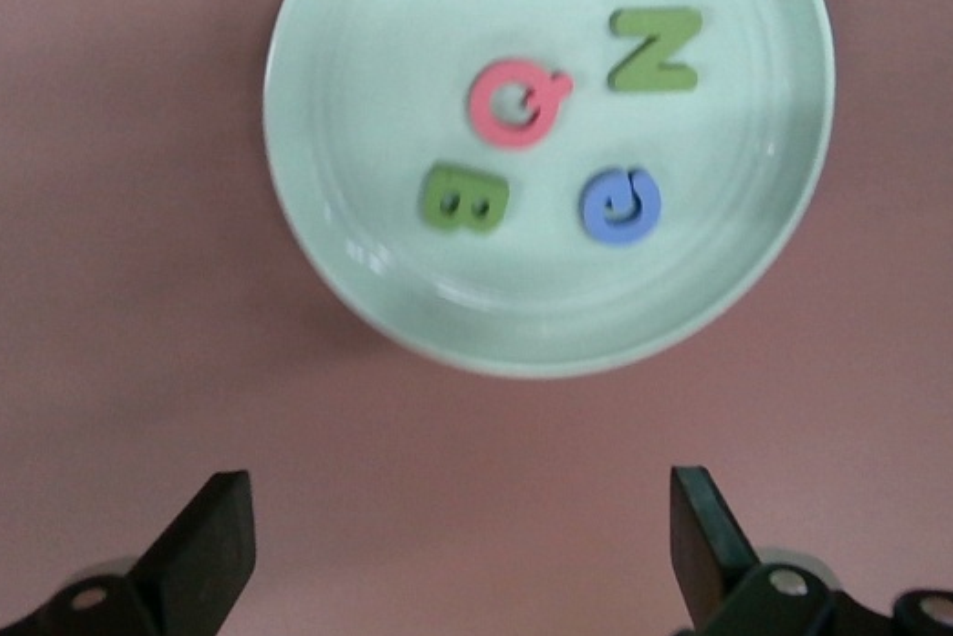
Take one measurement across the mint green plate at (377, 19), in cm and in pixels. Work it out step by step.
Actual span ≈ 19.5 cm
Edge pixels: (263, 94), (833, 94)
Span in pixels = 833 - 263 = 570 px
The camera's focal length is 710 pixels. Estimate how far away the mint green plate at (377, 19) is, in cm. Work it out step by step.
Depth = focal length · actual span / span in pixels = 710 · 19.5 / 570 = 24.3 cm
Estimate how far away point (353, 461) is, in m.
0.320
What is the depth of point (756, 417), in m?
0.331
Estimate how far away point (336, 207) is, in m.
0.260
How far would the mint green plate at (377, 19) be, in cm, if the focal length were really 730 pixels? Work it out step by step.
Depth = focal length · actual span / span in pixels = 730 · 19.5 / 570 = 25.0 cm
